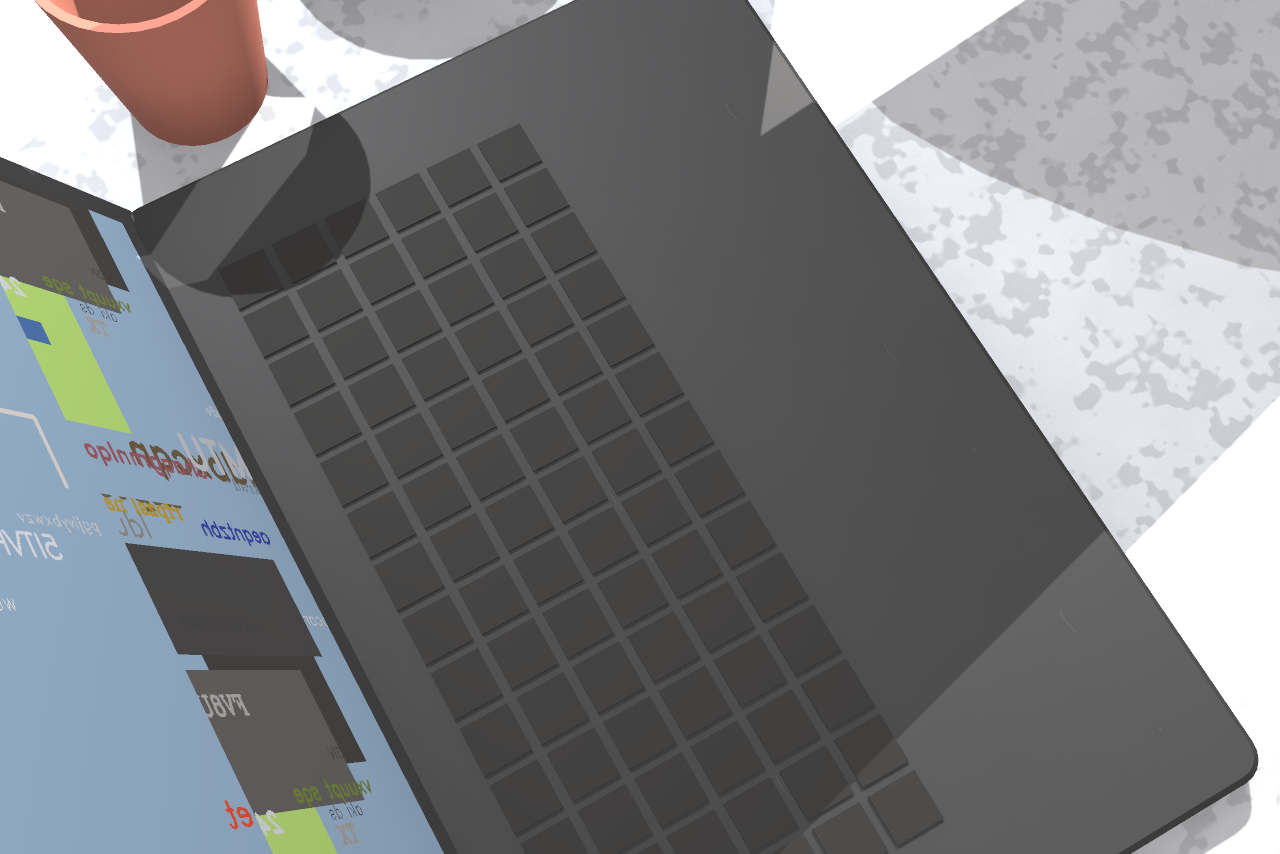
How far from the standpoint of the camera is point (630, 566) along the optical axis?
0.518m

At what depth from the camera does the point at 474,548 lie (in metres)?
0.520

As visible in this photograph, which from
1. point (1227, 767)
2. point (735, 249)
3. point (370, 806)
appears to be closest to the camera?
point (370, 806)

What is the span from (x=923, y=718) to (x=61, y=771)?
0.833 feet

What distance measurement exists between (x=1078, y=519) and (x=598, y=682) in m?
0.157

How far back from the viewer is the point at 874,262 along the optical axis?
0.554 meters

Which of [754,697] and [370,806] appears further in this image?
[754,697]

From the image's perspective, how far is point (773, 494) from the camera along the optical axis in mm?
527

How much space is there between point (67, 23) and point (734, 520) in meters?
0.248

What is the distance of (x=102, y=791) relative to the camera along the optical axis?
0.364 meters

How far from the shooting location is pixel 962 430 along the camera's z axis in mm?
534

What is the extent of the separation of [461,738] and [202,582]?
9.4cm

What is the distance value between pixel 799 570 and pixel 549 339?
109 millimetres

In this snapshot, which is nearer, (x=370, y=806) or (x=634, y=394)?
(x=370, y=806)

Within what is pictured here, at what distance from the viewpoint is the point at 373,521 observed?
20.57 inches

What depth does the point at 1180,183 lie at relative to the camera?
577 mm

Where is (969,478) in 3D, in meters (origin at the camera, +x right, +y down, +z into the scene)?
(0.103, 0.016, 0.529)

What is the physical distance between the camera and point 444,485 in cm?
52.6

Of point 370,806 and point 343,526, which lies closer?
point 370,806

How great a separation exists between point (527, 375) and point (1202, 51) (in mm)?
266

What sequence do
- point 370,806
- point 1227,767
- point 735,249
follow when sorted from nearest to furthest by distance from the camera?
1. point 370,806
2. point 1227,767
3. point 735,249

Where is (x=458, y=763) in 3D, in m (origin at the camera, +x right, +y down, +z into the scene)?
(-0.053, 0.099, 0.499)

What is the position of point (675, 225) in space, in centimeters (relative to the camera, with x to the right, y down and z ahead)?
(1.2, -6.6, 55.8)
